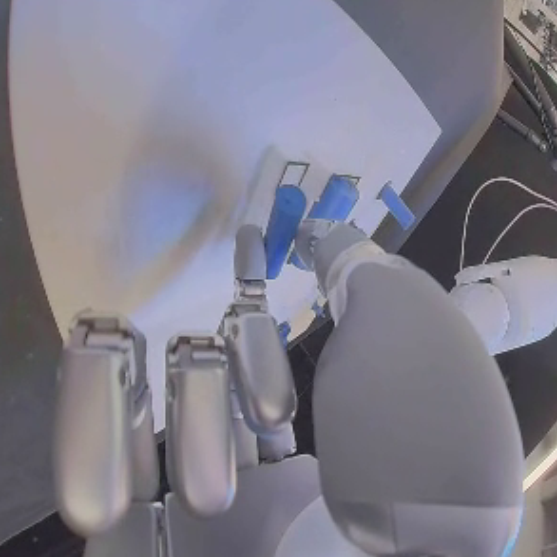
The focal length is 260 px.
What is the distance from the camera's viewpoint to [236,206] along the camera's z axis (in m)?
0.145

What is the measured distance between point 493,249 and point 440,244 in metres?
0.156

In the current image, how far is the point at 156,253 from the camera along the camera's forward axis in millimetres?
126

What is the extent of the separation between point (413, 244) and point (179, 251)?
2.350 feet

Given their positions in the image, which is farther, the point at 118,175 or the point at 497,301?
the point at 497,301

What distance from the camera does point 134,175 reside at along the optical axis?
9.1cm

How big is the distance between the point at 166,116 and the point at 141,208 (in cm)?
3.4

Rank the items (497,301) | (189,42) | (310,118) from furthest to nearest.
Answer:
1. (497,301)
2. (310,118)
3. (189,42)

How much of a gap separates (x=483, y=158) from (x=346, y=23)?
686 millimetres

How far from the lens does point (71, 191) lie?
75mm

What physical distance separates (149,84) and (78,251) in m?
0.061

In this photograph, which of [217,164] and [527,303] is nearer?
[217,164]

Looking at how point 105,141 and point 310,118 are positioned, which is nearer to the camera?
point 105,141

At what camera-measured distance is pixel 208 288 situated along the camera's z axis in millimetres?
179

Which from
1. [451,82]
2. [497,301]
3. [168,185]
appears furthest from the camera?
[497,301]

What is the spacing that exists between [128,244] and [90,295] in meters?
0.030

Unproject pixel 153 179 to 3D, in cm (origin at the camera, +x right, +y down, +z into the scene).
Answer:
(-5.2, -3.3, 9.9)

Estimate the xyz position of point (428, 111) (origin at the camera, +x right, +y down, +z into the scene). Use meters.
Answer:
(0.152, -0.144, 0.222)

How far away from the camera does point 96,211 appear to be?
8.8cm

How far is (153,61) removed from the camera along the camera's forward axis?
0.069m

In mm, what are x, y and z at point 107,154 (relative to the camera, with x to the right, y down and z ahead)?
(-61, -36, 78)

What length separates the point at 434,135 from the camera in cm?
27.7

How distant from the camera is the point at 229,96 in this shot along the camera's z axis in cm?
9.7
